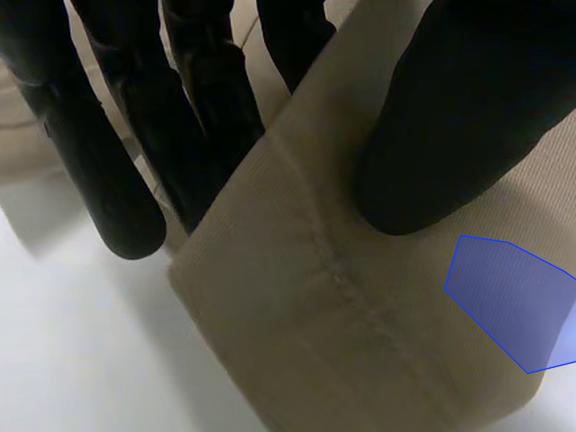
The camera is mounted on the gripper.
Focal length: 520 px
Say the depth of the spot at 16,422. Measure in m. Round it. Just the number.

0.17

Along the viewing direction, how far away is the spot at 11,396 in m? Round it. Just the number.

0.18

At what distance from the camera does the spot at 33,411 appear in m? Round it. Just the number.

0.17

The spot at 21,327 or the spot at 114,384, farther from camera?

spot at 21,327

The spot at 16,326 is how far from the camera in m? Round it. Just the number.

0.20

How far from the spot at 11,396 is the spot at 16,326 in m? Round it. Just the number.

0.03

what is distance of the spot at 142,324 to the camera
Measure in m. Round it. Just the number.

0.18

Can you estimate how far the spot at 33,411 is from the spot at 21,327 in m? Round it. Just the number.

0.04

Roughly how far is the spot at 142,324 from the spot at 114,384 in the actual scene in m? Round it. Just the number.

0.02

